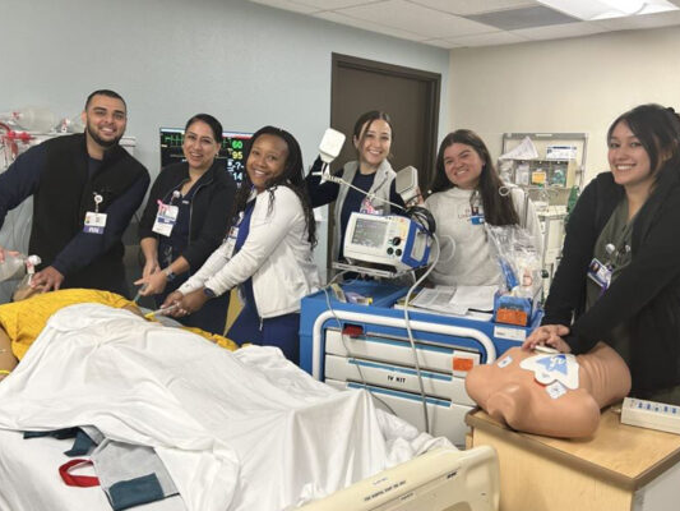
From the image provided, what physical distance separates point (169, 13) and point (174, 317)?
66.9 inches

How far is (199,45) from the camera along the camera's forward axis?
11.1 feet

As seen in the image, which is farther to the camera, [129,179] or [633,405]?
[129,179]

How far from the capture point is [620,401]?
1.49 meters

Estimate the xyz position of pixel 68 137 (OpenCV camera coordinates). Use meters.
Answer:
(-1.17, -0.51, 2.68)

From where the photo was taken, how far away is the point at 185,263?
8.51 ft

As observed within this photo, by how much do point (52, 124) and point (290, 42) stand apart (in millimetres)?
1558

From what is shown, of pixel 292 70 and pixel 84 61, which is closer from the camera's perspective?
pixel 84 61

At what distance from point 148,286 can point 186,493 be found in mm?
1178

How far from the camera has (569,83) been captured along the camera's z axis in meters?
4.33

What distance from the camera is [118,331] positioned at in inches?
76.8

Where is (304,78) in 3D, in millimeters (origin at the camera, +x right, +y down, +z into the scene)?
(-226, -1119, 3936)

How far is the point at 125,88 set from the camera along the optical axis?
123 inches

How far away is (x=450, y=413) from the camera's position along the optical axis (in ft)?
6.13

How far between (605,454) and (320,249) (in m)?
3.12

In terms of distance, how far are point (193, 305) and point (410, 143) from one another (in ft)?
9.99

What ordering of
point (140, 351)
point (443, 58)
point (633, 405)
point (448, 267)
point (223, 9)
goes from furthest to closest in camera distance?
1. point (443, 58)
2. point (223, 9)
3. point (448, 267)
4. point (140, 351)
5. point (633, 405)

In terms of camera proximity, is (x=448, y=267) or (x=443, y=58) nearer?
(x=448, y=267)

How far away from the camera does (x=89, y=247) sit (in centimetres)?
262

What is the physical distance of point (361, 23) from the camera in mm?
3996

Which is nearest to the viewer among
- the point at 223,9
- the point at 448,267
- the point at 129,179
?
the point at 448,267

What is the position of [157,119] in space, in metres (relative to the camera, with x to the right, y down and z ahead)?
(-0.96, -0.71, 3.27)

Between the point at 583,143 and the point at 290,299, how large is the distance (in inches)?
116
